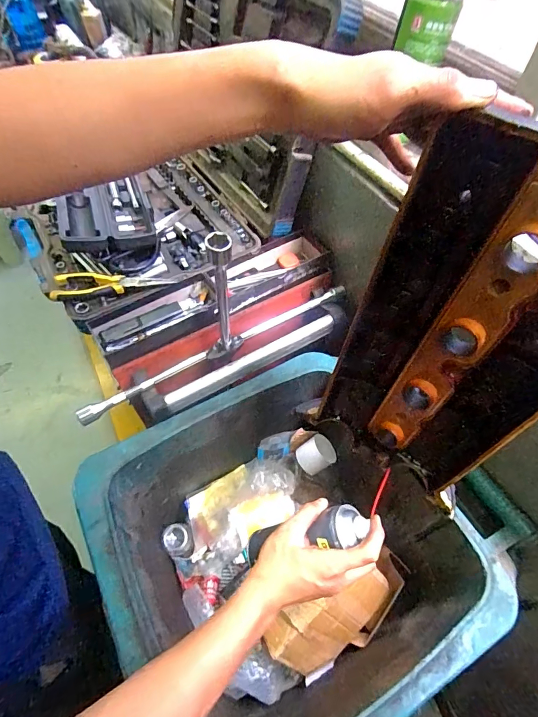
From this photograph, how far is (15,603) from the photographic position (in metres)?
0.442

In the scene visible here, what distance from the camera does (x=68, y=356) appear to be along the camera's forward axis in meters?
1.912

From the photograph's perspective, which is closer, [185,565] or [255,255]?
[255,255]

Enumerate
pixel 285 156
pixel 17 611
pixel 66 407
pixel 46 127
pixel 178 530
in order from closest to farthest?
pixel 46 127
pixel 17 611
pixel 285 156
pixel 178 530
pixel 66 407

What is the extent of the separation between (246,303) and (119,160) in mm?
395

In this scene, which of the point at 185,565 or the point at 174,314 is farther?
the point at 185,565

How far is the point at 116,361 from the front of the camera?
0.608m

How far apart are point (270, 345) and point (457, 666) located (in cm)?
48.6

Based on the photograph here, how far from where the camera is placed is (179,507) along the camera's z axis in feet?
2.667

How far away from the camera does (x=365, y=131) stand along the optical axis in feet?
0.897

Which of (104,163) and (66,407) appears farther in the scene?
(66,407)

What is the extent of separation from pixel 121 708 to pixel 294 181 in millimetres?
703

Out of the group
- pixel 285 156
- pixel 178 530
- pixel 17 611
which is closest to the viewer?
pixel 17 611

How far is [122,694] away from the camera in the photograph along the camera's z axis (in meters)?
0.356

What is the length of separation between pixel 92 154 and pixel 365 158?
40.6 centimetres

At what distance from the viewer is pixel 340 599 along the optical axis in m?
0.657

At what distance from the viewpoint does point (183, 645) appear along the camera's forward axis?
0.401 metres

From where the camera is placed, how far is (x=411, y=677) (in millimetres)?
449

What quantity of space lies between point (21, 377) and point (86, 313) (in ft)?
4.427

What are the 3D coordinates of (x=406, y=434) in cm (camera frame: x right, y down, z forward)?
(16.9, 9.4, 48.4)

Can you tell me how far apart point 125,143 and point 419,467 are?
1.704ft

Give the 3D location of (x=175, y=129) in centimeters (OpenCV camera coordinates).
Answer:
(-6.9, -17.0, 29.3)

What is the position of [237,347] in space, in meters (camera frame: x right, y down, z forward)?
(-0.054, -0.019, 0.666)
